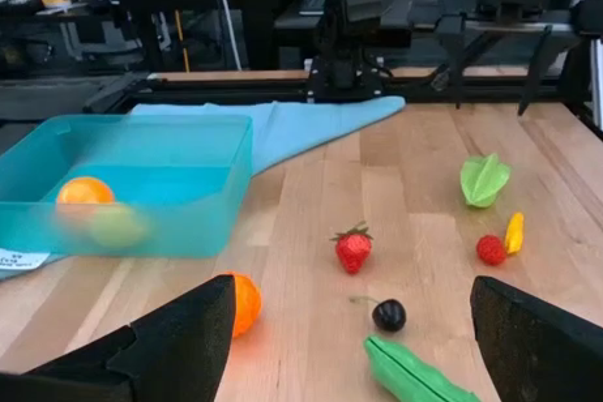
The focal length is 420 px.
Input: To set a block down between the orange ball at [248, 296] and the strawberry at [353, 247] in the image, which side of the strawberry at [353, 247] should it go on, left or right?
Output: left
Input: If a person looks straight into the lens, is the orange ball on their right side relative to the strawberry at [353, 247]?
Output: yes
